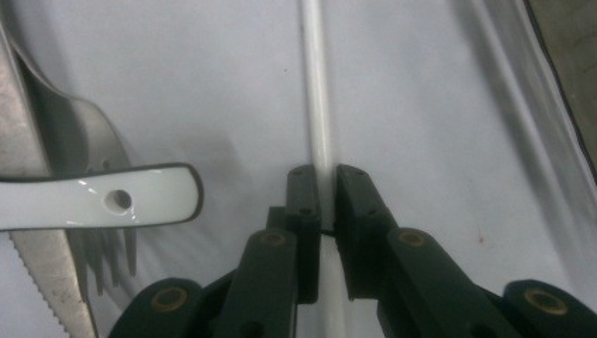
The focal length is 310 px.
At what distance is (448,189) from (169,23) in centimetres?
11.2

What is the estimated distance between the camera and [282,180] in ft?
0.356

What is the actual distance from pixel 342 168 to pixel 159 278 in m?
0.078

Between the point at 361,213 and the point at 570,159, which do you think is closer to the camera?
the point at 361,213

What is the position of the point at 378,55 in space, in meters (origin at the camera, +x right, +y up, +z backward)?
(0.027, 0.039, -0.103)

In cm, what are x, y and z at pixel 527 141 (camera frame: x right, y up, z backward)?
(8.5, 1.1, -11.2)

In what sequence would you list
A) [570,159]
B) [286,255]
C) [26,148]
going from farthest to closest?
[570,159]
[26,148]
[286,255]

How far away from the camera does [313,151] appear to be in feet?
0.351

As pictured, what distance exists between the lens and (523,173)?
11.4cm

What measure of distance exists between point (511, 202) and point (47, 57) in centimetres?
16.9

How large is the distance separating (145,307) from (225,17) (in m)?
0.086

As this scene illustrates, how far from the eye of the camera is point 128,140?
10.2 cm

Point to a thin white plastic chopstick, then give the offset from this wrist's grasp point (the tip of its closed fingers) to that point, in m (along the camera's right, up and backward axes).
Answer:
(320, 106), offset (-0.001, 0.030, 0.007)

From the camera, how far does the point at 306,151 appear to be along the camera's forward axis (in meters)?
0.107

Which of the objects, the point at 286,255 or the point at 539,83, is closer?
the point at 286,255

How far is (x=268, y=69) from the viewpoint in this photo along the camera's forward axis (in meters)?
0.102

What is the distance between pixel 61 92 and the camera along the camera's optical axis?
3.84 inches

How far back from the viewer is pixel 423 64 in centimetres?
10.5
